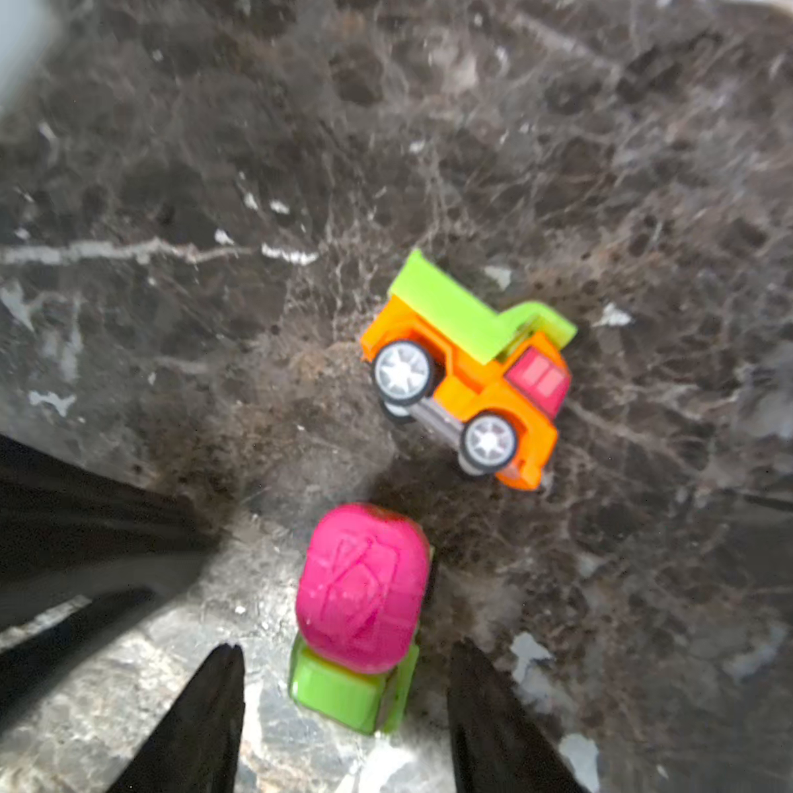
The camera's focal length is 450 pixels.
- If you crop this photo from the bottom edge upward, is the orange-and-green dump truck the last of the two to be cut away, compared with the pink-drummed green mixer?
- yes
- Viewed upside down, would the orange-and-green dump truck look lower in the photo than the pink-drummed green mixer?
- yes
